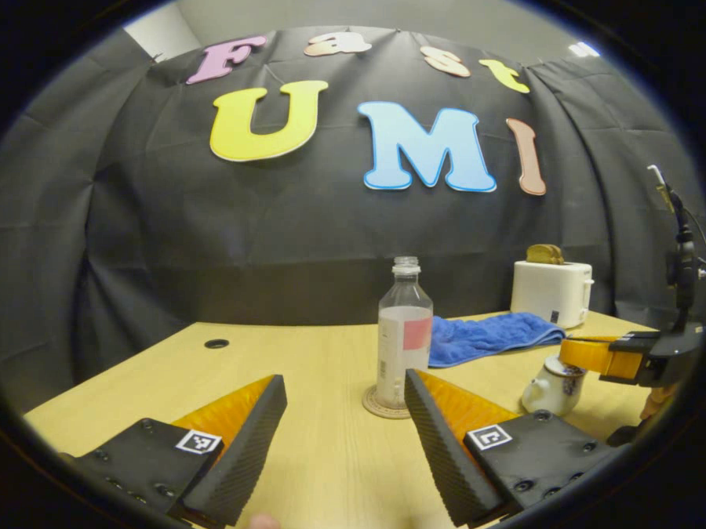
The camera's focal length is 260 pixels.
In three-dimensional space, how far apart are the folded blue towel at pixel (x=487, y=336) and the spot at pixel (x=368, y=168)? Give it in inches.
20.2 inches

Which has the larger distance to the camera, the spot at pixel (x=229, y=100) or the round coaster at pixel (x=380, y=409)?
the spot at pixel (x=229, y=100)

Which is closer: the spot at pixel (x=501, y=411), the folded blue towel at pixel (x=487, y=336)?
the spot at pixel (x=501, y=411)

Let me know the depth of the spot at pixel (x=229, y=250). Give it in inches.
22.7 inches

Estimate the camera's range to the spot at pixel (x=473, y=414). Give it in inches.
3.1 inches

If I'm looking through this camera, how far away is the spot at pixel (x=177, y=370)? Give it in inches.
13.4 inches

